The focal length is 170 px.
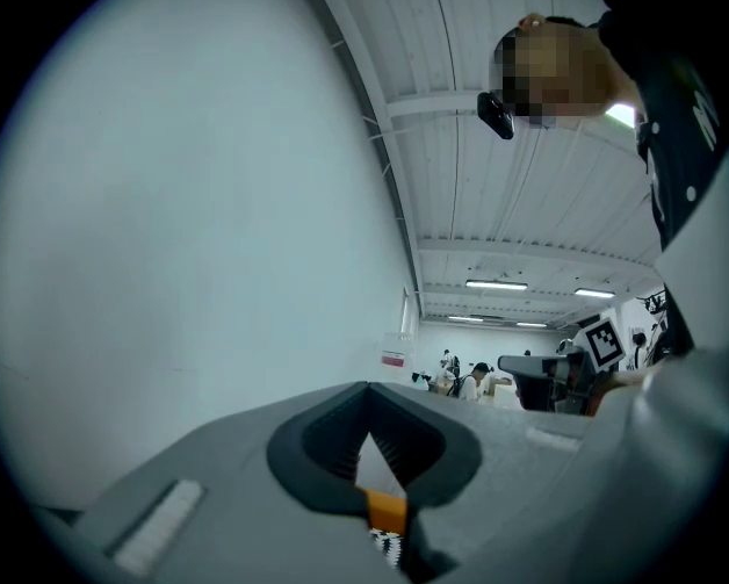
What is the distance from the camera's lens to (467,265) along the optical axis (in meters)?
2.87

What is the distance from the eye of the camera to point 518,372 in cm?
18.2

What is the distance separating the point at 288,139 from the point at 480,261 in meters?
3.13

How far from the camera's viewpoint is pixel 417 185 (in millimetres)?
1684

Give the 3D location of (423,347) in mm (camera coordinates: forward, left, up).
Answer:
(5060, -1790, -1704)

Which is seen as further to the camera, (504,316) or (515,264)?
(504,316)

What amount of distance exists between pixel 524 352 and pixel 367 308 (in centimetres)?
577.1

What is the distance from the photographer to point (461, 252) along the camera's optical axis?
2298mm

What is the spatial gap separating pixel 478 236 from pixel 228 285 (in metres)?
2.74

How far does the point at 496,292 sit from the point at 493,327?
2.06 m

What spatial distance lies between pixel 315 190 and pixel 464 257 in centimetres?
276.6

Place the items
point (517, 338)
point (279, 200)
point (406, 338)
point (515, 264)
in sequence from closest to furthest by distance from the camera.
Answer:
point (279, 200) → point (406, 338) → point (515, 264) → point (517, 338)

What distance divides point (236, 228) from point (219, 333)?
0.27 meters

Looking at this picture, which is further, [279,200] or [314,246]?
[314,246]

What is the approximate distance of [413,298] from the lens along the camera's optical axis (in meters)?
4.12

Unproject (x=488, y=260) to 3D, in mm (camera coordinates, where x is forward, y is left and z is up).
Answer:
(2581, -2085, 535)

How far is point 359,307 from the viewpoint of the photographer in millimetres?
1125

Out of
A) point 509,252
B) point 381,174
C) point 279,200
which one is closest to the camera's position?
point 279,200

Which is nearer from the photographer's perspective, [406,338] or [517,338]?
[406,338]

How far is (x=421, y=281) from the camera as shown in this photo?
3.56 m

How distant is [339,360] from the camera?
913mm

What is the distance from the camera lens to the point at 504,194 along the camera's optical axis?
143.8 centimetres

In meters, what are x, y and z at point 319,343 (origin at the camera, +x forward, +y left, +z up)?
(0.740, 0.197, -0.225)
